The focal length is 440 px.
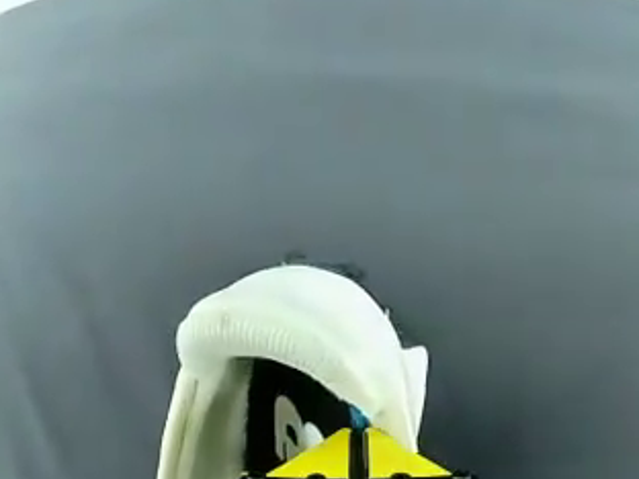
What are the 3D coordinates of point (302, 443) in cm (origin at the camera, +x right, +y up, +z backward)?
(-0.7, -6.5, -12.9)

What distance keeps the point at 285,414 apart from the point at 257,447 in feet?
0.052

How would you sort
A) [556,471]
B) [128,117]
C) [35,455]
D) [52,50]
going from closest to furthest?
[556,471] → [35,455] → [128,117] → [52,50]

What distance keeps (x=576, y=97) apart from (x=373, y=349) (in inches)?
8.91

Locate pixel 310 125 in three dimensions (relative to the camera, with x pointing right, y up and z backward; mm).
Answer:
(-6, 62, -232)

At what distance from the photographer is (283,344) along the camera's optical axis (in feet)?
0.324

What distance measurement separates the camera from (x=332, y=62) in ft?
0.806

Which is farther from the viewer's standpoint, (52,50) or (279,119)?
(52,50)

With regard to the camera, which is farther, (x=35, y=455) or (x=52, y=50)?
(x=52, y=50)

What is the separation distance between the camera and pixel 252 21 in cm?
26.4

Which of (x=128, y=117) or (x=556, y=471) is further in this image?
(x=128, y=117)

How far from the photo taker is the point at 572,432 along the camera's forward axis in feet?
0.551

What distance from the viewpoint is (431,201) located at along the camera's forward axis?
21.2cm

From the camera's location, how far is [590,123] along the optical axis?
22.0 centimetres

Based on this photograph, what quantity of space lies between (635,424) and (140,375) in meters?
0.257

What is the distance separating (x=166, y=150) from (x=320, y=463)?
0.654 feet

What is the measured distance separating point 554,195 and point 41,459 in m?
0.323

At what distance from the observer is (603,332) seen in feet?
0.596

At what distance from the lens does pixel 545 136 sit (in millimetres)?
219

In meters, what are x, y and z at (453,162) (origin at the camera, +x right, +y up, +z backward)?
(0.070, 0.041, -0.218)

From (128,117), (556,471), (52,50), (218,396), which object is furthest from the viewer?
(52,50)

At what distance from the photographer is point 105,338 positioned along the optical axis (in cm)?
20.5

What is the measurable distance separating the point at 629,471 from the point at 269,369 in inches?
7.59
